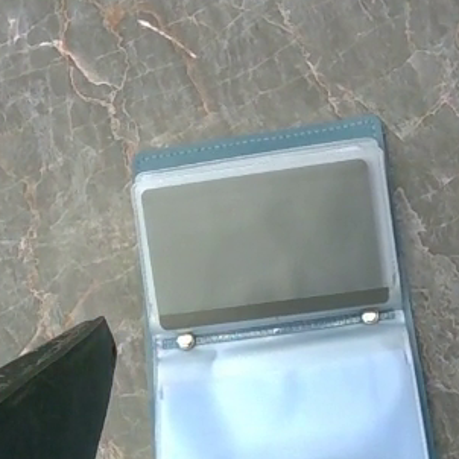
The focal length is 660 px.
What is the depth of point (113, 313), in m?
0.265
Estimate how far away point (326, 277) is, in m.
0.242
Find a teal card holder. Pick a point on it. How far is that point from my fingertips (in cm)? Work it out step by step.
Where the fingertips would meet: pixel (295, 333), depth ≈ 15.0 cm
Teal card holder: pixel (294, 443), depth ≈ 23.0 cm
Forward = object depth - fingertip depth = 23.0 - 15.0 = 8.0 cm
Right of the fingertips ≈ -0.1 cm
Down from the fingertips ≈ 4.8 cm
Straight-line distance = √(forward² + right² + down²) = √(8.0² + (-0.1)² + 4.8²) = 9.3 cm
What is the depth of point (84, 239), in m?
0.273
